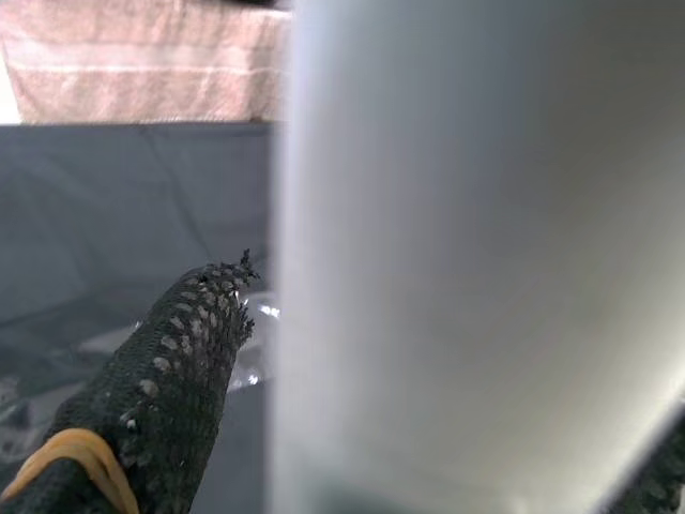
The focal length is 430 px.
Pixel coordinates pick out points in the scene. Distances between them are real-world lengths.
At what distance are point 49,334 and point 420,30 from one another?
23.9 centimetres

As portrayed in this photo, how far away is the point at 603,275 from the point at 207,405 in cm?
6.0

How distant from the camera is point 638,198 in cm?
5.6

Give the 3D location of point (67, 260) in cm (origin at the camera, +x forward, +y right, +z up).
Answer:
(26.1, -16.6, -0.3)

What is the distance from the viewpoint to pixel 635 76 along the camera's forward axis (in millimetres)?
61

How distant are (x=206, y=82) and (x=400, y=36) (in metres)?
0.722

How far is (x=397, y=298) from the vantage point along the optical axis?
2.48 inches

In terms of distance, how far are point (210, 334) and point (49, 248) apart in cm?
24.5

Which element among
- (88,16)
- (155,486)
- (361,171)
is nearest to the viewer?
(155,486)

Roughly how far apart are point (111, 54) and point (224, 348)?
69.5cm

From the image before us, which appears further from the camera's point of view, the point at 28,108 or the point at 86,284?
the point at 28,108

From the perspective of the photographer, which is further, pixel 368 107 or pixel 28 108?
pixel 28 108

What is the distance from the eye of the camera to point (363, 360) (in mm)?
64

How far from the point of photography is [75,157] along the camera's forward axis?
0.323 m

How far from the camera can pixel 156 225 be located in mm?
302

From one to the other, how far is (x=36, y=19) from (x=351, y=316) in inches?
27.83

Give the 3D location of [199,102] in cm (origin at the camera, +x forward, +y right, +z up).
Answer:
(73.0, -24.3, 25.9)

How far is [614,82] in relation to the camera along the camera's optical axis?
0.062 meters

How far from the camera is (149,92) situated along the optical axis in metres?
0.680

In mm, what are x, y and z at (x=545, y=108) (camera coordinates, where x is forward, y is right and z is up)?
(64, 30, 22)

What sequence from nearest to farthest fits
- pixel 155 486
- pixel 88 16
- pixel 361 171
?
pixel 155 486
pixel 361 171
pixel 88 16

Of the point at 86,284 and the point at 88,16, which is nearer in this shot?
the point at 86,284

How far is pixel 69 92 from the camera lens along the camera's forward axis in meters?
0.629
